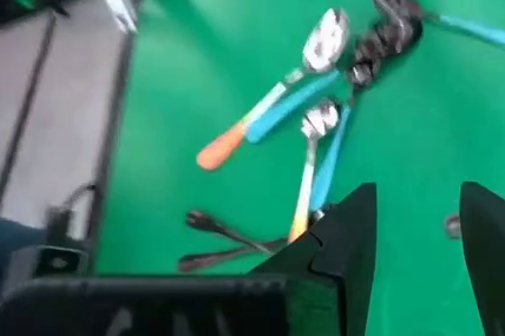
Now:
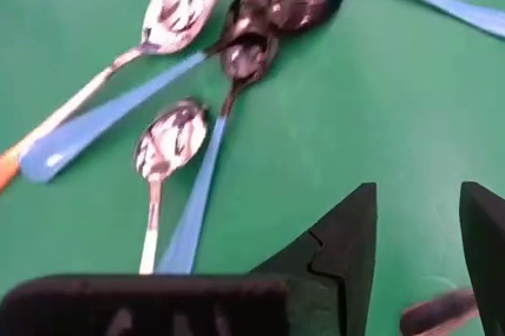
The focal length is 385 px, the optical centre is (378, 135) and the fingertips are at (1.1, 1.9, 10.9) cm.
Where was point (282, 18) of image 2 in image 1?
[384, 48]
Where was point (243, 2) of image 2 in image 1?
[362, 41]
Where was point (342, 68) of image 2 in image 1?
[420, 77]
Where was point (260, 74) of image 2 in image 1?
[369, 82]
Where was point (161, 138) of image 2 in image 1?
[313, 119]
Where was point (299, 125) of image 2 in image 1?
[392, 112]
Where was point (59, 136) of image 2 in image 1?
[264, 117]
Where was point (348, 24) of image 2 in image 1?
[425, 50]
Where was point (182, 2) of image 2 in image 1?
[327, 41]
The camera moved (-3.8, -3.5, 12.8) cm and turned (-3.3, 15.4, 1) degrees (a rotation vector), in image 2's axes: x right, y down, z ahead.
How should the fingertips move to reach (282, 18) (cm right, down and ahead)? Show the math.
Match in image 1: (384, 48)
Lens distortion: small
With the camera's turn undone = (384, 48) rotated by (3.3, -15.4, -1) degrees = (276, 22)
Parallax in x = 276 - 282 = -6 px, too small to triangulate
Depth by eye ~ 21.9 cm
Right of the camera = (x - centre x) * depth / focal length = (282 - 378) * 21.9 / 385 = -5.5 cm
Down from the camera = (y - centre y) * depth / focal length = (18 - 135) * 21.9 / 385 = -6.7 cm
Offset = (right, down, depth) - fingertips = (-5.5, -6.7, 21.9) - (1.1, 1.9, 10.9) = (-6.6, -8.6, 11.0) cm
Between the fingers? no
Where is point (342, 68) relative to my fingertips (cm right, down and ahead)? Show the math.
Match in image 1: (420, 77)
Lens distortion: small
With the camera's turn undone = (420, 77) rotated by (3.3, -15.4, -1) degrees = (314, 54)
Parallax in x = 314 - 342 = -28 px
Pixels from centre = 314 - 378 = -64 px
Depth = (focal length * move right - pixels from centre * move ahead) / parallax = (385 * (-3.8) - (-64) * 12.8) / (-28) = (-1463 - (-819.2)) / (-28) = -643.8 / (-28) = 23.0 cm
Right of the camera = (x - centre x) * depth / focal length = (342 - 378) * 23.0 / 385 = -2.2 cm
Down from the camera = (y - centre y) * depth / focal length = (68 - 135) * 23.0 / 385 = -4.0 cm
Offset = (right, down, depth) - fingertips = (-2.2, -4.0, 23.0) - (1.1, 1.9, 10.9) = (-3.3, -5.9, 12.1) cm
Between the fingers? no
